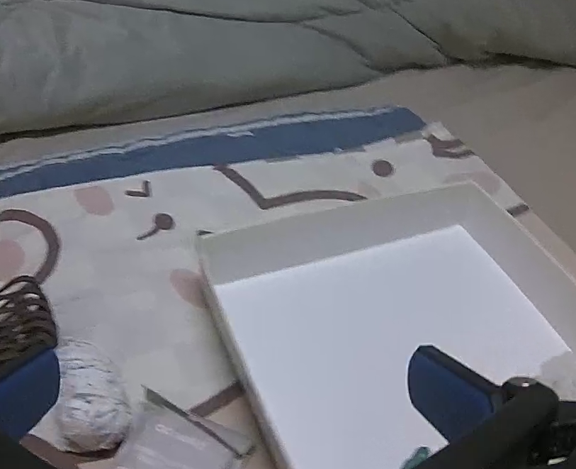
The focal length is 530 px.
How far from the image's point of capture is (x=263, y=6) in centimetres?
67.2

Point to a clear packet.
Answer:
[173,446]

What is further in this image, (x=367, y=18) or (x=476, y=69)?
(x=476, y=69)

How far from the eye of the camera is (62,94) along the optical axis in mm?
574

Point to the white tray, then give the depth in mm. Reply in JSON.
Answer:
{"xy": [388, 312], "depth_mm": 413}

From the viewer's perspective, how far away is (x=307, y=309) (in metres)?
0.410

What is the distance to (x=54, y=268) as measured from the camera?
0.404 meters

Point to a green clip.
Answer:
[411, 462]

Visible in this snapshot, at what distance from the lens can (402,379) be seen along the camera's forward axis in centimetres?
36.5

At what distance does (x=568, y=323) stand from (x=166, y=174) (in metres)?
0.388

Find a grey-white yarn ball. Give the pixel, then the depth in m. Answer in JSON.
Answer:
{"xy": [91, 394], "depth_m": 0.295}

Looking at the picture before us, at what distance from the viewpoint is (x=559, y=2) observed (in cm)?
87.1

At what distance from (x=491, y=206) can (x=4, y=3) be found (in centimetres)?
64.5

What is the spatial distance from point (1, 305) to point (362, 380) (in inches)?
10.55

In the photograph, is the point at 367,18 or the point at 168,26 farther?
the point at 367,18

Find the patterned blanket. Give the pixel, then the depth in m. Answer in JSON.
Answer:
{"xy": [108, 235], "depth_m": 0.436}

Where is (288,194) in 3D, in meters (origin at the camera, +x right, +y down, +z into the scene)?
(0.000, -0.038, 0.512)

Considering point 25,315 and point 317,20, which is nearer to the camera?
point 25,315

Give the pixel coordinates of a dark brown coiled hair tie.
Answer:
[15, 321]

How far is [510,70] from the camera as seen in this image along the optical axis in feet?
2.821

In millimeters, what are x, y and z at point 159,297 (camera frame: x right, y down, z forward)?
(-99, 49, 402)

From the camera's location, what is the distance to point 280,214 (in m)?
0.492
